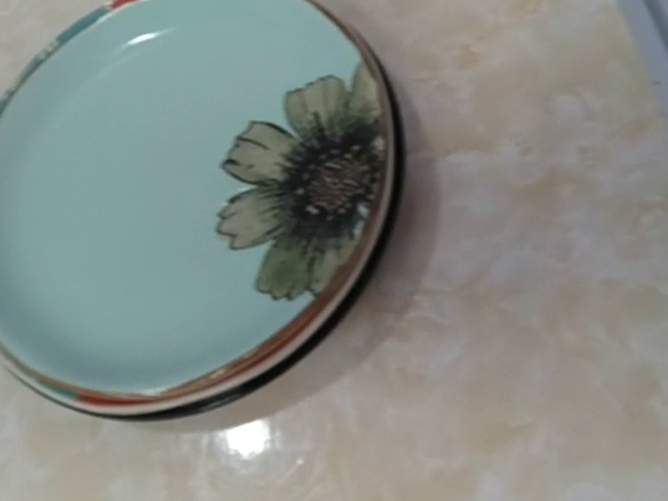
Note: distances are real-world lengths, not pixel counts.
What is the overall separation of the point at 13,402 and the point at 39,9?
0.251m

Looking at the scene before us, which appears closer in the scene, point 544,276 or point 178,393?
point 178,393

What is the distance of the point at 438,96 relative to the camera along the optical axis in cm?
29.8

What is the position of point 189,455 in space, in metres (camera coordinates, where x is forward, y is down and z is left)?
(0.259, 0.087, 0.061)

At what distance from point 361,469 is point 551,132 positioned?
0.171m

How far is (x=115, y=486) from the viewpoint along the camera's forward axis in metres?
0.259

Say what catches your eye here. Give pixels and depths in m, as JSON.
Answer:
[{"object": "black plate", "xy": [350, 303], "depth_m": 0.238}, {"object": "teal flower plate", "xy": [157, 190], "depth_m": 0.281}]

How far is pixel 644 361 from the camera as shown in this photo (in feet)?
0.787

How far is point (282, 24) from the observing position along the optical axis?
0.281m

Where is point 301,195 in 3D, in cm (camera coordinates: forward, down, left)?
(25.4, -2.2, 1.3)

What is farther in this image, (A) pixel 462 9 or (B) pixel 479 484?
(A) pixel 462 9

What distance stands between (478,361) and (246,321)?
9.4 cm

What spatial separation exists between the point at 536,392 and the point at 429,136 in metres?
0.125

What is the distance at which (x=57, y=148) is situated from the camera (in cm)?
30.1

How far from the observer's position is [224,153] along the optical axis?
27.3cm

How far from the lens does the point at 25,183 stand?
0.294 meters

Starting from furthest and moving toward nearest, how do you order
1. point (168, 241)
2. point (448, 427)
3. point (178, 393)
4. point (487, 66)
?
point (487, 66), point (168, 241), point (448, 427), point (178, 393)

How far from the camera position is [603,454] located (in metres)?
0.230
